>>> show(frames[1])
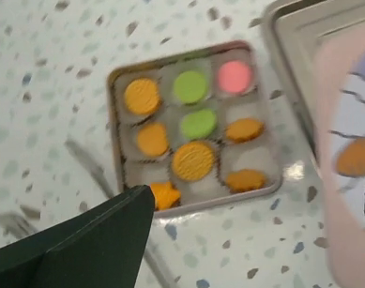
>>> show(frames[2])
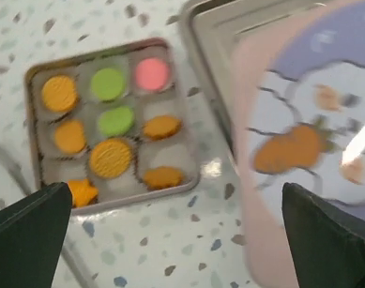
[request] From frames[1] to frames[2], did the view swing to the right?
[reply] yes
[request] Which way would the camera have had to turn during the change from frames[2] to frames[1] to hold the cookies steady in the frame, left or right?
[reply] right
